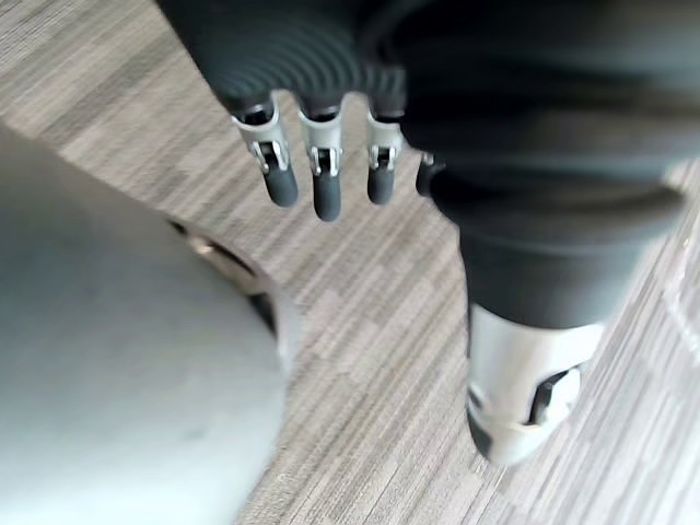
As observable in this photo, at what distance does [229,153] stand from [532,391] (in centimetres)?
56.6

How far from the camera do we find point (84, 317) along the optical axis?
0.086m

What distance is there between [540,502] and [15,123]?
1.196 m

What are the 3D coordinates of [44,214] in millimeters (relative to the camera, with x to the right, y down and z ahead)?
(-87, -16, 91)

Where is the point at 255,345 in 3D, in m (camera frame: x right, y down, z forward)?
(-0.040, 0.028, 0.127)

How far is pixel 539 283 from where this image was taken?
0.064m

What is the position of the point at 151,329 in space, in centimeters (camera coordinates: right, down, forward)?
(-6.0, 1.7, 9.6)

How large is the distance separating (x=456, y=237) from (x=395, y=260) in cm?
15.6

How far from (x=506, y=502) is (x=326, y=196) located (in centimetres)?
83.4

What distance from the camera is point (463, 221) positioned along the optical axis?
0.220 ft

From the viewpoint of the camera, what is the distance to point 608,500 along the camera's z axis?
0.858 metres

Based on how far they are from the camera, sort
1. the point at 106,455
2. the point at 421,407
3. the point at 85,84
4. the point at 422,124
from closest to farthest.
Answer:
the point at 422,124 < the point at 106,455 < the point at 85,84 < the point at 421,407

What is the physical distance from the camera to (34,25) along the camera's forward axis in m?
0.452

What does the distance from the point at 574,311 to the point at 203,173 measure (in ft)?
1.853

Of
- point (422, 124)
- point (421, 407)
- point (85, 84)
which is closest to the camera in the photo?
point (422, 124)

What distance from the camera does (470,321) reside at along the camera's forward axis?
84 millimetres

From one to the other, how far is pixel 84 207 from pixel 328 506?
0.640 meters

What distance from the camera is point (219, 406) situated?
0.343 ft

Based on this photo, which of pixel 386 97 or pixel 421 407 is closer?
pixel 386 97

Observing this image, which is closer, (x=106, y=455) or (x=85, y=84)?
(x=106, y=455)

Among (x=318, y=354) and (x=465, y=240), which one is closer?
(x=465, y=240)

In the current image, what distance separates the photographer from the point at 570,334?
0.222 feet

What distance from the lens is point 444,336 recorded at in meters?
0.680
